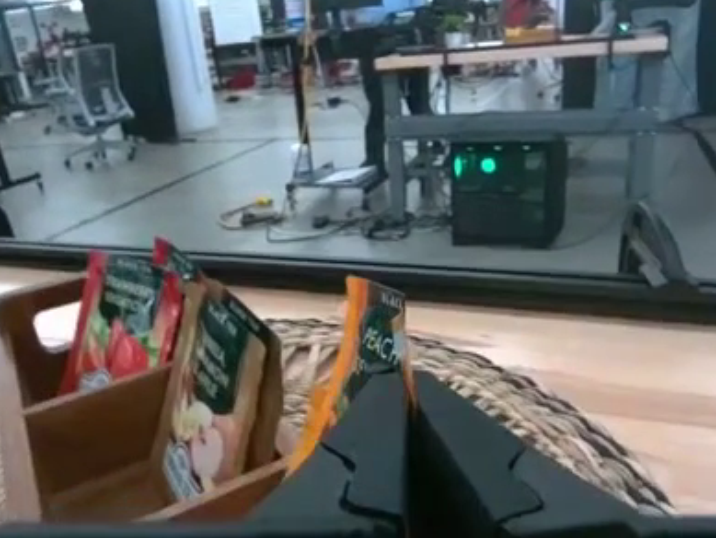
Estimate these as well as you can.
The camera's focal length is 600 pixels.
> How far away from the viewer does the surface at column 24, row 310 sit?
0.259 m
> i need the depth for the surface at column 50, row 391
0.263 m
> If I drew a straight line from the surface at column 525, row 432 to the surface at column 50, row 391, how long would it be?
0.209 m
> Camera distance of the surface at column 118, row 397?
0.212 m
